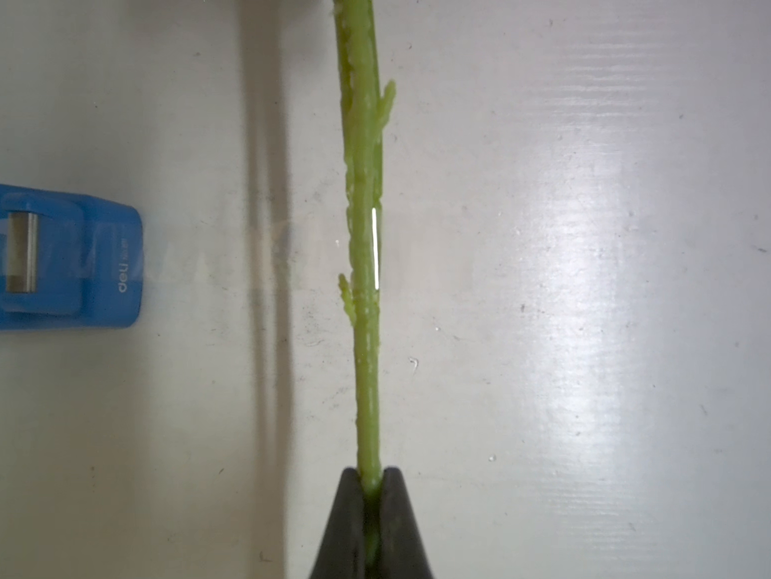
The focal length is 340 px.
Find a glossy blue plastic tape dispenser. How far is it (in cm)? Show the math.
Pixel: (9, 257)
Opposite edges: (18, 187), (18, 329)
Span in pixels = 329 − 187 = 142 px
Real span ≈ 4.9 cm
Depth = focal length × real span / span in pixels = 340 × 4.9 / 142 = 11.7 cm
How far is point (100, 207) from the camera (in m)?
0.133
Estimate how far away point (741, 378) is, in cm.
14.9
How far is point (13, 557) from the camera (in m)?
0.155
